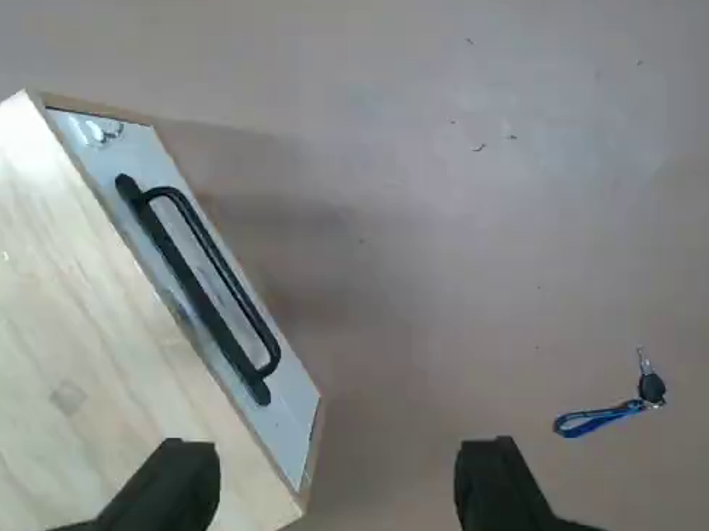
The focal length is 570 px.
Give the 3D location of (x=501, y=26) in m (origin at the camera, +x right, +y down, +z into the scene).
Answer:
(0.142, -0.231, 0.540)

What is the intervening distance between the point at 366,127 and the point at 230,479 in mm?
346

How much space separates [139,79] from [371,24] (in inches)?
9.27

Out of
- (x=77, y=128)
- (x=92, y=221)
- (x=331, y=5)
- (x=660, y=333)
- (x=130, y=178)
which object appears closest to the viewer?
(x=92, y=221)

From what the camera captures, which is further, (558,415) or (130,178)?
(558,415)

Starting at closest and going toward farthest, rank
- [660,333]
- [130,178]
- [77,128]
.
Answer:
1. [77,128]
2. [130,178]
3. [660,333]

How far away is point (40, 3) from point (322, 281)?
0.38 metres

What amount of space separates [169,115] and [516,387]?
1.504ft

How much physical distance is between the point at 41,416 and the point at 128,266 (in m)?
0.13

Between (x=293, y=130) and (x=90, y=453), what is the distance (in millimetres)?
339

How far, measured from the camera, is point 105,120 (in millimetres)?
457

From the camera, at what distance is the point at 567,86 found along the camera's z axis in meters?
0.55

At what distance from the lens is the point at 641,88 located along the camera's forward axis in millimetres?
544

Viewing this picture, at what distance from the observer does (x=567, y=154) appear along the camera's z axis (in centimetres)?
55.8

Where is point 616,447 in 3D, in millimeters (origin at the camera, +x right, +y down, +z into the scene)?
(292, 203, 610)

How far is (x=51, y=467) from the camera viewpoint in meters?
0.41

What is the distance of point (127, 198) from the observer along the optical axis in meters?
0.41

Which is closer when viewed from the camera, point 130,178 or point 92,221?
point 92,221

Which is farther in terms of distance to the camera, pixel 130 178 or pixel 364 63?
pixel 364 63

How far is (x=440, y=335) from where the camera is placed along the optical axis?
1.958ft

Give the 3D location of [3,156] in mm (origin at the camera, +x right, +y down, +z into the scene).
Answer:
(-226, -70, 371)

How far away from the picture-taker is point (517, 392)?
0.60 metres

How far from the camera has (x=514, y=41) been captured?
54.2 centimetres
